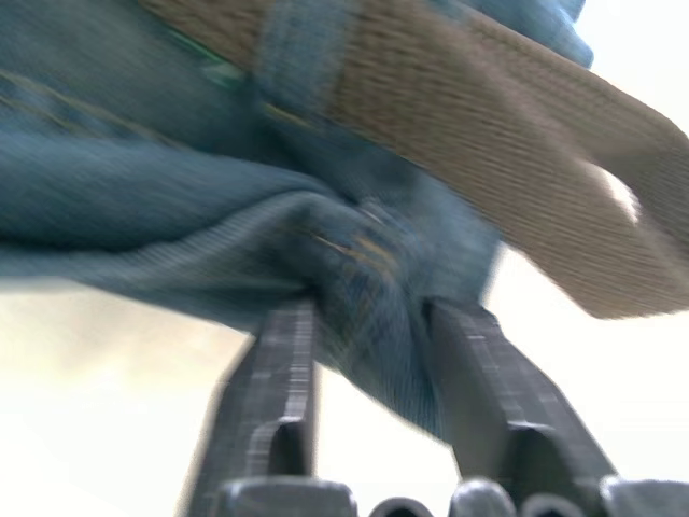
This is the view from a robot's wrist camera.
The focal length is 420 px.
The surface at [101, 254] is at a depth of 7.6 cm.
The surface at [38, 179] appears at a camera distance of 7.1 cm.
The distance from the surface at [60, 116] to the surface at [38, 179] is 1.9 cm.
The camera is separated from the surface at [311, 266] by 8.9 cm.
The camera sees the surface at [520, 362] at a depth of 6.9 cm.
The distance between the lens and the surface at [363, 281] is 8.8 cm.
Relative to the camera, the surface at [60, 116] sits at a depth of 8.2 cm.
